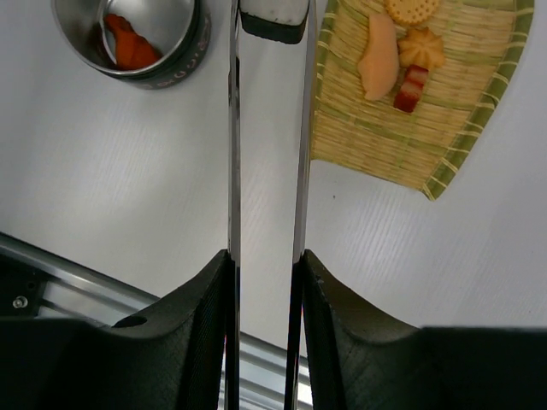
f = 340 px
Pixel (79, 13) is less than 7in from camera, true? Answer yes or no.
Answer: No
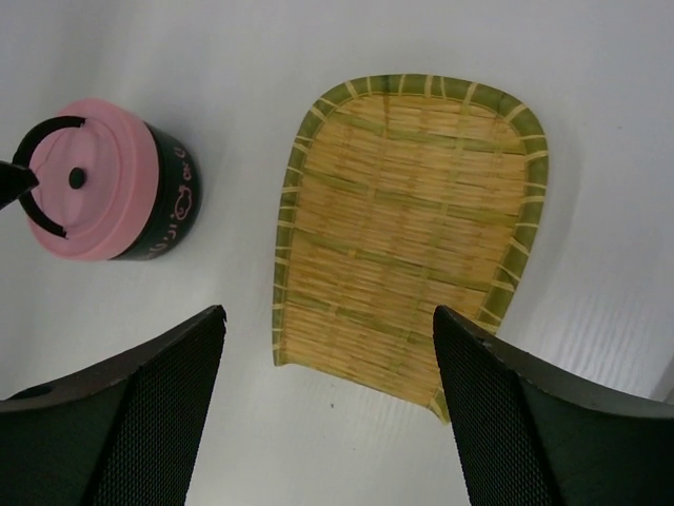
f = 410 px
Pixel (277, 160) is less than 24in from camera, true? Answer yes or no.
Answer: Yes
